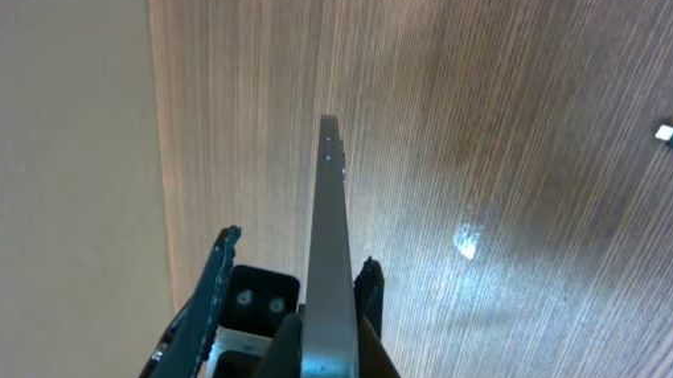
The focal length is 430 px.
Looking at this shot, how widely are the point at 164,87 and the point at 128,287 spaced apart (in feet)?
0.894

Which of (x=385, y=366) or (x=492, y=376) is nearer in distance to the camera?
(x=385, y=366)

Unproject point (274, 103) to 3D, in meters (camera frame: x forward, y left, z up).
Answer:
(0.395, 0.058, 0.079)

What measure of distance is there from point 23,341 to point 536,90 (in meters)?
0.566

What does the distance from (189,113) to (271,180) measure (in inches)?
5.23

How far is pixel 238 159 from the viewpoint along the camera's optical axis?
17.78 inches

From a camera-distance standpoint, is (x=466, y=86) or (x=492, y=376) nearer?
(x=466, y=86)

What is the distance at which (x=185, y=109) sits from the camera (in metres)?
0.478

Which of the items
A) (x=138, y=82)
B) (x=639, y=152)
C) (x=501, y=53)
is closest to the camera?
(x=639, y=152)

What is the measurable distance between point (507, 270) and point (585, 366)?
0.269 feet

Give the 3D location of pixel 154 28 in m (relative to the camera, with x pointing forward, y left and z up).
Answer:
(0.465, 0.203, 0.179)

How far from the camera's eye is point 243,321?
23.1 cm

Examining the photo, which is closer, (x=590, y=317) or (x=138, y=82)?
(x=590, y=317)

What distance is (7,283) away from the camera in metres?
0.438

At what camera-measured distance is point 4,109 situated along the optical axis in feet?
1.253

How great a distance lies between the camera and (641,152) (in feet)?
0.792

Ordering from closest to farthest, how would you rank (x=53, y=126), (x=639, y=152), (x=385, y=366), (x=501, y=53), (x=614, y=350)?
1. (x=385, y=366)
2. (x=639, y=152)
3. (x=501, y=53)
4. (x=614, y=350)
5. (x=53, y=126)

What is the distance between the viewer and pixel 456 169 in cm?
31.0

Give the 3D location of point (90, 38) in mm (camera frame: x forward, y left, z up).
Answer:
(423, 250, 152)

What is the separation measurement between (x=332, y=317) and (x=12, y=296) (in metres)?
0.509

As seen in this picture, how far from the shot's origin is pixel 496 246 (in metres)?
0.312

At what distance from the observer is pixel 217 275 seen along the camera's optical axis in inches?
5.60

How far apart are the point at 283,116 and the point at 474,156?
17.8 cm
